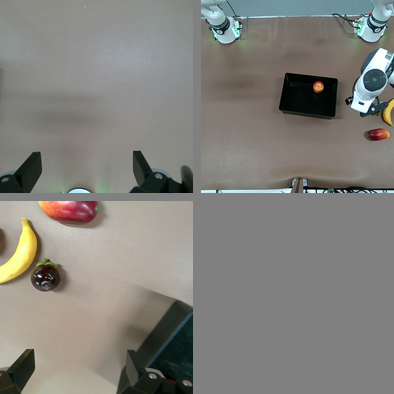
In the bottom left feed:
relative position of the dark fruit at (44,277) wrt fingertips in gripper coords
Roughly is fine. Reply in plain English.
Expressed in the hand's own frame, the displacement to the dark fruit at (44,277) is 83 mm to the left, 92 mm up and 163 mm forward.
